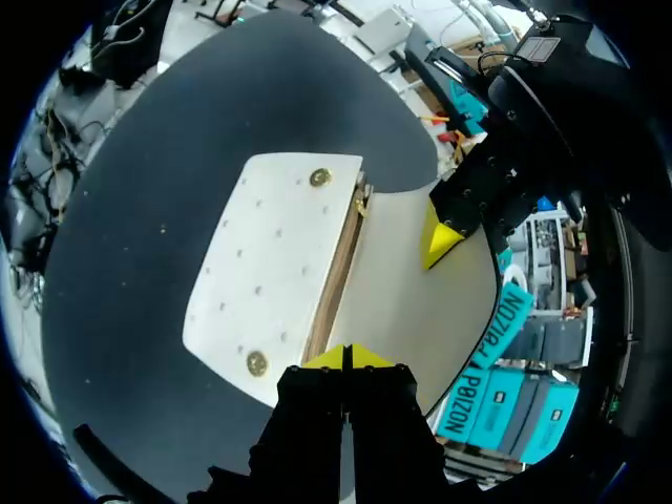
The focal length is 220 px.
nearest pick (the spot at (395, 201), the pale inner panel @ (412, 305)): The pale inner panel @ (412, 305).
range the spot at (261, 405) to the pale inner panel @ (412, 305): 0.277 m.
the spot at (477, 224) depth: 0.108 m.
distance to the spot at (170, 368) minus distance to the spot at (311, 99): -0.149 m.
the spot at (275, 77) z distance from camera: 0.281 m.
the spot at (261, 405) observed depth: 0.261 m.
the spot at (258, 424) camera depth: 0.252 m.
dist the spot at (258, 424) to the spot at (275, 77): 0.578 m.
